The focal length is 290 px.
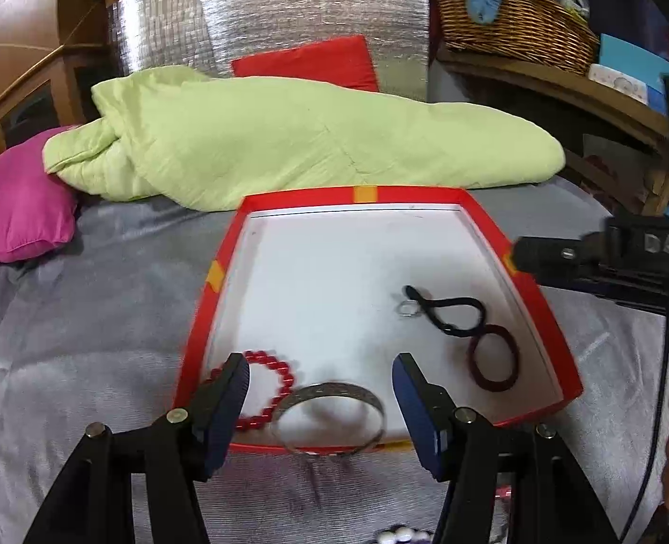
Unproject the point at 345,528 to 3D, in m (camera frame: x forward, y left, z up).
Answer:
(0.113, -0.008, -0.139)

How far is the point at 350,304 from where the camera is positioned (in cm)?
23.0

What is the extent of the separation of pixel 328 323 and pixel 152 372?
0.15m

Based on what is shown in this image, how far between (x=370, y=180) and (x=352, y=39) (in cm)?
67.3

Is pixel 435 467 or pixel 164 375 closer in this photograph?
pixel 435 467

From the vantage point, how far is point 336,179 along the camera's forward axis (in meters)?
0.36

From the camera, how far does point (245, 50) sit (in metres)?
0.67

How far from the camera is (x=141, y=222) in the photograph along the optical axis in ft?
1.20

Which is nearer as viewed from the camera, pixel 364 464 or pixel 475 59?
pixel 364 464

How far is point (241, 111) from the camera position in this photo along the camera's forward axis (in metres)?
0.31

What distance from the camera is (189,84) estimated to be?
14.58 inches

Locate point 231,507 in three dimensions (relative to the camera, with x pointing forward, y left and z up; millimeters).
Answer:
(120, 58, -136)

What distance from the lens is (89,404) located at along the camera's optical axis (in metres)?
0.16

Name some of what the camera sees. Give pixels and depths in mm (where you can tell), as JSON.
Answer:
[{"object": "red-rimmed tray", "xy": [477, 213], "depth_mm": 300}, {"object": "silver bangle", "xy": [333, 393]}]

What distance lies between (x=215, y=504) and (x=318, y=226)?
10.69 inches

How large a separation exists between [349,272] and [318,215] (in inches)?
3.96

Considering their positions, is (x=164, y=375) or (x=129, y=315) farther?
(x=129, y=315)

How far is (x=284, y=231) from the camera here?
0.31 metres
